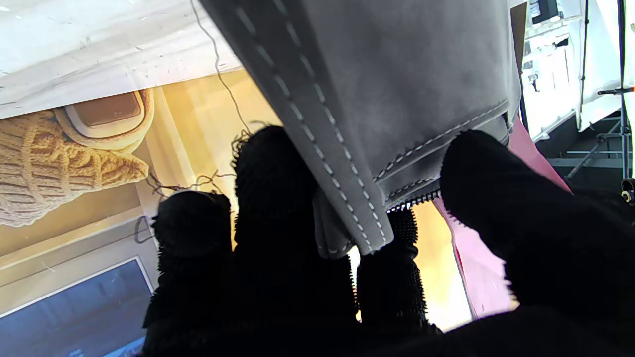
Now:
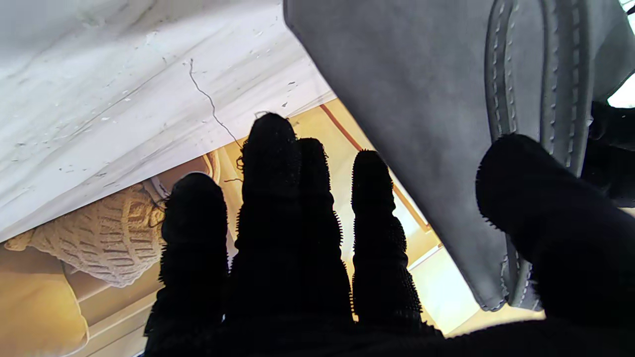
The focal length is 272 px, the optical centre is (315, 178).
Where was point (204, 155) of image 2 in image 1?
[136, 92]
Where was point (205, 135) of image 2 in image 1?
[139, 66]
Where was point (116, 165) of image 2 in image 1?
[18, 79]
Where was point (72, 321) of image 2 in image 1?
out of view
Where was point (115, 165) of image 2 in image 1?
[17, 79]
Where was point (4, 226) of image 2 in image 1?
out of view
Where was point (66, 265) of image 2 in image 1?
out of view
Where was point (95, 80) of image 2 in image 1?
out of view
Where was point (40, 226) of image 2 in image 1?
out of view
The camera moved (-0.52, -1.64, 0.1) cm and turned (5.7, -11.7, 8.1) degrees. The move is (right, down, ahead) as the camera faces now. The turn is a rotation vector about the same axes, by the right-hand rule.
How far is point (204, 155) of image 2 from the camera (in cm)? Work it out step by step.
In image 1: (136, 92)
Lens distortion: small
Without the rotation = (136, 92) rotated by (-5.7, 11.7, -8.1) degrees = (203, 147)
Parallax in y = 147 − 155 = -8 px, too small to triangulate
Depth ≈ 51.8 cm
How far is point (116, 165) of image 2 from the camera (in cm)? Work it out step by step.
In image 1: (18, 79)
Lens distortion: too large to triangulate
Depth ≈ 34.5 cm
